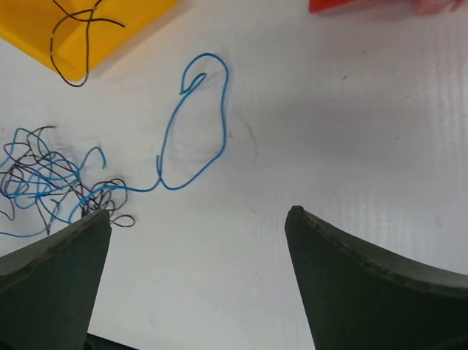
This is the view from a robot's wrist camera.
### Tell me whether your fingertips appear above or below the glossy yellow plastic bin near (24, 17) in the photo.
Below.

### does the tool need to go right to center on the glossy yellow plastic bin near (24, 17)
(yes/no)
No.

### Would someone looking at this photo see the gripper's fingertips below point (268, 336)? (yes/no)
No.

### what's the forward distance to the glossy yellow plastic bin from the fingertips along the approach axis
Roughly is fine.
6 in.

